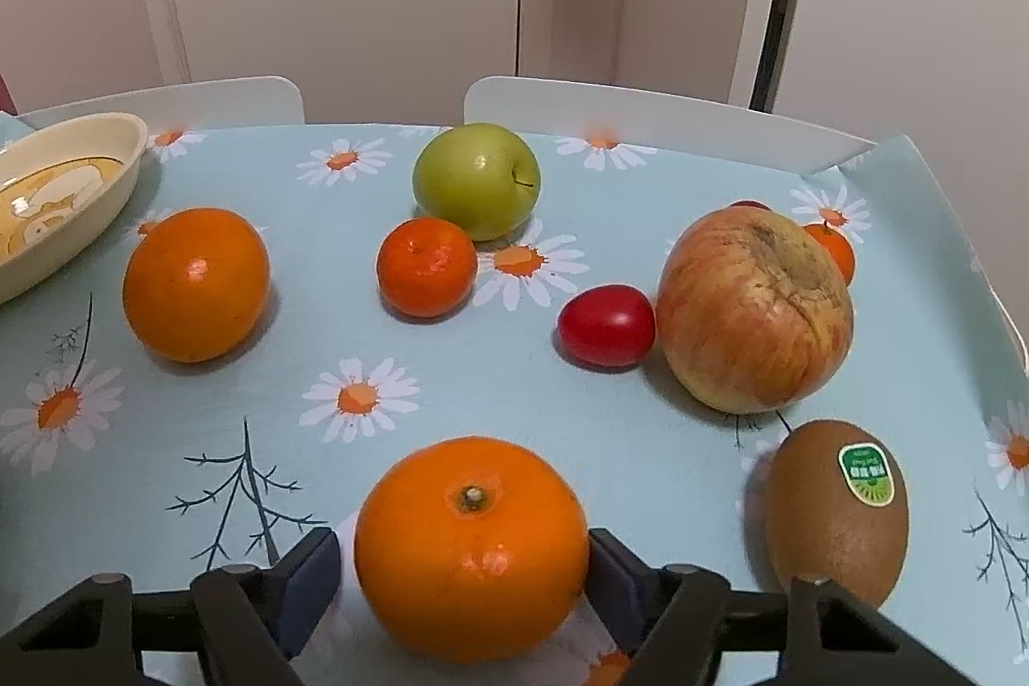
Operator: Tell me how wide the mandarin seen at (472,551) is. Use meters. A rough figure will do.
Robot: 0.05
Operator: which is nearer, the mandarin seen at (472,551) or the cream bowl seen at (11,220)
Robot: mandarin
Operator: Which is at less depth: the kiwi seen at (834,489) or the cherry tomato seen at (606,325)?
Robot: kiwi
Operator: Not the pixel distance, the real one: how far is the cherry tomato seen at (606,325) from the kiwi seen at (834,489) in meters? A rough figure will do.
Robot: 0.10
